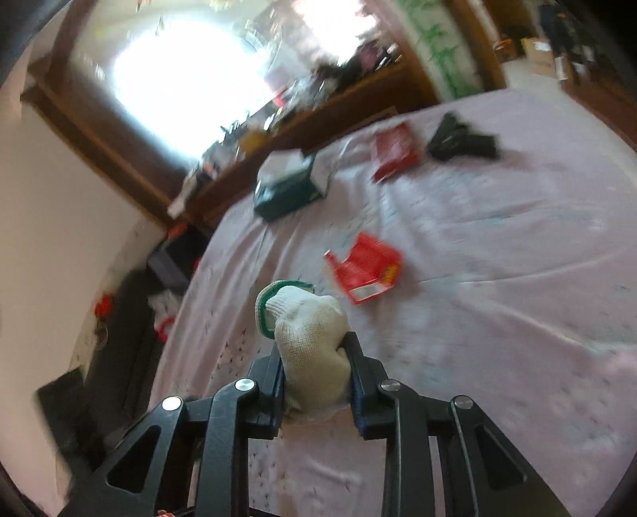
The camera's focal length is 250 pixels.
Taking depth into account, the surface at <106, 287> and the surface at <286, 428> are fifty-nine inches apart.
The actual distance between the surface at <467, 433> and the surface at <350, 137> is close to twenty-two inches.
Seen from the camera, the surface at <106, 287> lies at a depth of forty-three inches.
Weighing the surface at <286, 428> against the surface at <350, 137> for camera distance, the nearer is the surface at <286, 428>.
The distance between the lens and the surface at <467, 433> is two inches.
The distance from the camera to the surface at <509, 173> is eight inches.
